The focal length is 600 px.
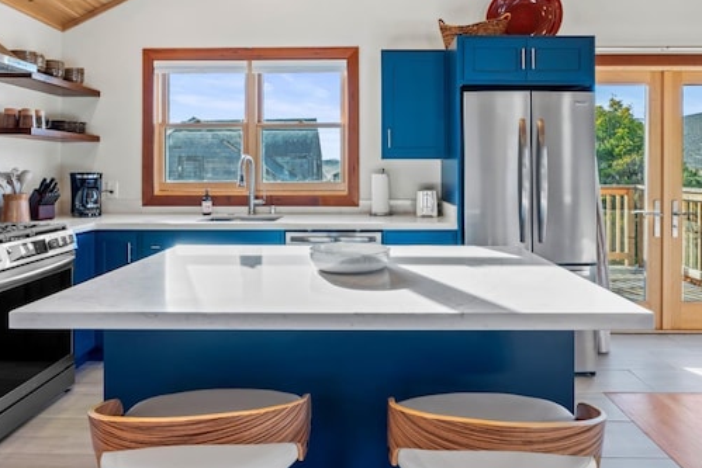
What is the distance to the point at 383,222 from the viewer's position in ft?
12.5

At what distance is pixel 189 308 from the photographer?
50.7 inches

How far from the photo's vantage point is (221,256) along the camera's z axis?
6.99 feet

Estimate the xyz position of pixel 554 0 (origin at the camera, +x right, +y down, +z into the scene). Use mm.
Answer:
(1410, -1614, 4094)

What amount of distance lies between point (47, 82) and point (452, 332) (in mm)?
3204

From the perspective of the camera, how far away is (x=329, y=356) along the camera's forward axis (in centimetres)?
163

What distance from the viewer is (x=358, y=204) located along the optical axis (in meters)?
4.49

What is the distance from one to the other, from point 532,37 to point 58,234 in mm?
2987

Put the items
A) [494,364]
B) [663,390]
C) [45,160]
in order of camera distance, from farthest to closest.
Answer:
[45,160]
[663,390]
[494,364]

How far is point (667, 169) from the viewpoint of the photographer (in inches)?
180

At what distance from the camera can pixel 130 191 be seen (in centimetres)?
454

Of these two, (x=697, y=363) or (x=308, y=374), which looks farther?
(x=697, y=363)

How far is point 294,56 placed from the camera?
14.5 feet

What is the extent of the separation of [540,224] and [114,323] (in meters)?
2.93

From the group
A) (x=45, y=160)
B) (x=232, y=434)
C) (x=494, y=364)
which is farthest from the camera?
(x=45, y=160)

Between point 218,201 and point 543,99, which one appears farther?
point 218,201

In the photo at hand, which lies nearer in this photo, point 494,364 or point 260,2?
point 494,364

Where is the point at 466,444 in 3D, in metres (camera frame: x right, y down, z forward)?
(0.23, 0.41, 1.19)

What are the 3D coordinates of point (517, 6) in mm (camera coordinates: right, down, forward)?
(1159, -1590, 4135)

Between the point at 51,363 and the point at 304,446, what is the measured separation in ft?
7.59

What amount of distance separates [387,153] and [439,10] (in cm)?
123

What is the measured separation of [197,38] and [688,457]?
4.00 metres

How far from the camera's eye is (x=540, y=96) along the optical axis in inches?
144
